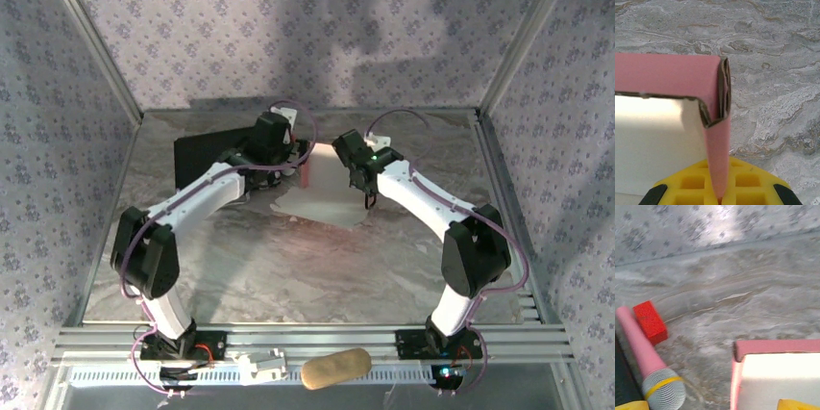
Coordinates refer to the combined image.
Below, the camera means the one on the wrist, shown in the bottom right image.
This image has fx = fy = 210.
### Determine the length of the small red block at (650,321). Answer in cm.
6.5cm

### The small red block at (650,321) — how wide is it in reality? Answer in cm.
3.2cm

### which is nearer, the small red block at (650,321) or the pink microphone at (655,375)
The pink microphone

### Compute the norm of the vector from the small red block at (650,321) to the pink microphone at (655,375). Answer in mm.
89mm

